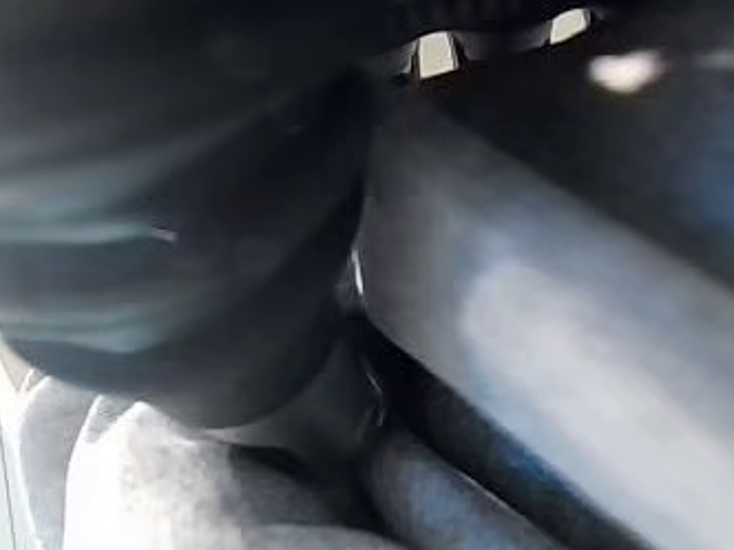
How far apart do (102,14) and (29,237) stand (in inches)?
1.01

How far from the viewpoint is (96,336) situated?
0.084m

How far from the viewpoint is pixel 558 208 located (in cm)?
8.2

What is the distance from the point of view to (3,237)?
0.076m

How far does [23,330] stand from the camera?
0.269ft

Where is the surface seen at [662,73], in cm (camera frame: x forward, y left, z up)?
(7.8, -3.4, 2.3)

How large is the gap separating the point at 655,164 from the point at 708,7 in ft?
0.058

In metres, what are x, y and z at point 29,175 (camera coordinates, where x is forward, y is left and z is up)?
(0.068, 0.031, 0.009)

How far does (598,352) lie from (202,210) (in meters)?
0.047

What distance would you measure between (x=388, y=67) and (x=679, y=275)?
0.047 meters

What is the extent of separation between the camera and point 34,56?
2.48 inches

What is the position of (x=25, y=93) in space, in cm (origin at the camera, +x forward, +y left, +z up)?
(6.3, 3.0, 1.6)

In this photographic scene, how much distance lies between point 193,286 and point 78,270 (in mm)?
12

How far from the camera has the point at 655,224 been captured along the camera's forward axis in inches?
3.00

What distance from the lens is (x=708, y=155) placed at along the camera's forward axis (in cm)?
7.4

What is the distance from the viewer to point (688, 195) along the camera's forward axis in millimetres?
75

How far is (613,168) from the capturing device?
0.081 metres
